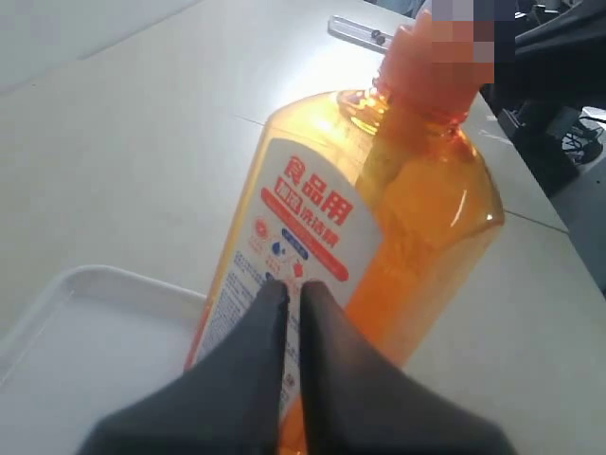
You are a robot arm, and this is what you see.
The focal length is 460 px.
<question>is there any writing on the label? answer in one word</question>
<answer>yes</answer>
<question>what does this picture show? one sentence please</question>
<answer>a clear orange bottle with a white and red label is tilted over a pale surface, with dark gripper parts at the edges of the view.</answer>
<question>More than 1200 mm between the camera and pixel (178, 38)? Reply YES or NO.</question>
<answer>NO</answer>
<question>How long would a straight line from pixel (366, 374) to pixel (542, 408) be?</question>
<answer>362 mm</answer>
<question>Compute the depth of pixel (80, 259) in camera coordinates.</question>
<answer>348 mm</answer>
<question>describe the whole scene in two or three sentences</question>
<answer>an orange see-through bottle with a label in chinese characters leans diagonally across the middle of the view. behind it is a light-coloured surface with a pale tray-like shape at the lower left. a blurry dark shape pokes up from the bottom, and more dark parts show at the upper right.</answer>
